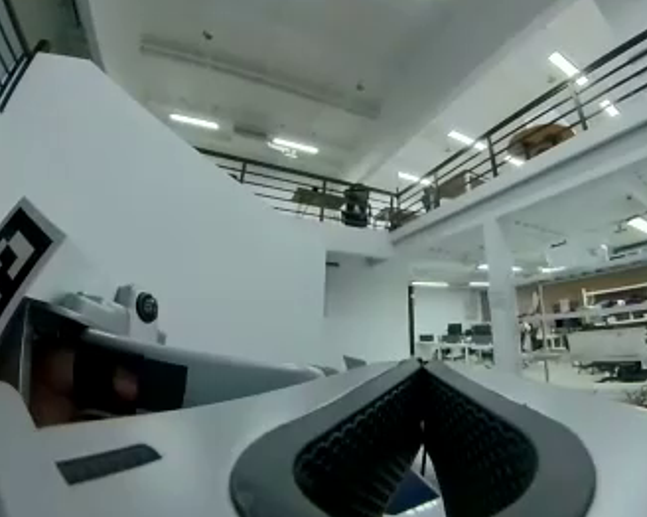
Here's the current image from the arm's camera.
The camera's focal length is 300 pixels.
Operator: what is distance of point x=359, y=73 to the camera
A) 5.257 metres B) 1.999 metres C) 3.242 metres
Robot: A)
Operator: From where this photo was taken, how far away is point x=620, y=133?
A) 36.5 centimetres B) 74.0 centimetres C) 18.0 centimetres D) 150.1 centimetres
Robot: D)
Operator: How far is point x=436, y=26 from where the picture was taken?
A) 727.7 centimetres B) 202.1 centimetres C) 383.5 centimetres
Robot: C)
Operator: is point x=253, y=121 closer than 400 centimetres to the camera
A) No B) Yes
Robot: A)
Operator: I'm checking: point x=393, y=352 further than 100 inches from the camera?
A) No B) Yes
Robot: B)
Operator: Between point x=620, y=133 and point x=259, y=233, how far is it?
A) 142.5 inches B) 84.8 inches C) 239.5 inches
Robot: A)
